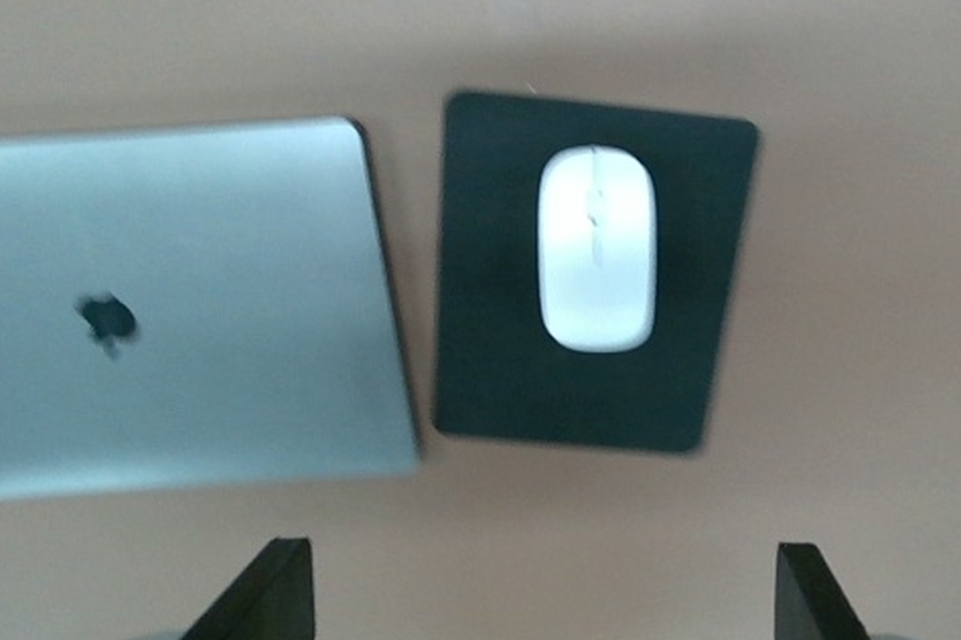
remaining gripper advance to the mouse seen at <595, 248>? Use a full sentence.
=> The approach-axis offset between the TCP and the mouse seen at <595, 248> is 0.257 m.
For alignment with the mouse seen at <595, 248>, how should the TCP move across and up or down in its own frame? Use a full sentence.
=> The in-plane displacement from the gripper axis to the mouse seen at <595, 248> amounts to 0.009 m to the right and 0.048 m up.
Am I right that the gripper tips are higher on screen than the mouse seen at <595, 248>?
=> No.
